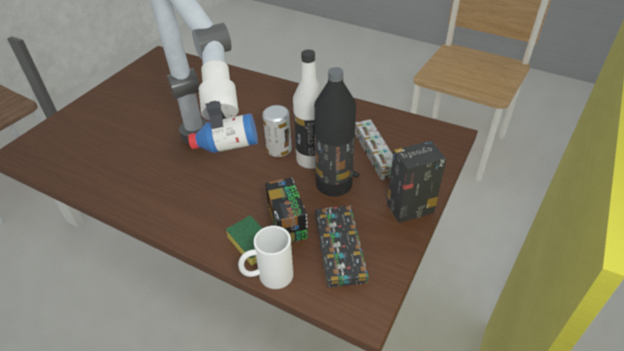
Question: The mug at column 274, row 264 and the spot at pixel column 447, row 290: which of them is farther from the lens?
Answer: the spot at pixel column 447, row 290

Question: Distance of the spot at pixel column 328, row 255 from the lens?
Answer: 95.6 cm

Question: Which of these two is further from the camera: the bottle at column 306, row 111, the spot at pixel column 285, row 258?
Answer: the bottle at column 306, row 111

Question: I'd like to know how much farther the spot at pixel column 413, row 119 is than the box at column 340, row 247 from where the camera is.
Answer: 35.3 cm

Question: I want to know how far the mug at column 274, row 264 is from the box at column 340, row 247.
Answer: 16.1 cm

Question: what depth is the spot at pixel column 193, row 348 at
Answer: 175.1 cm

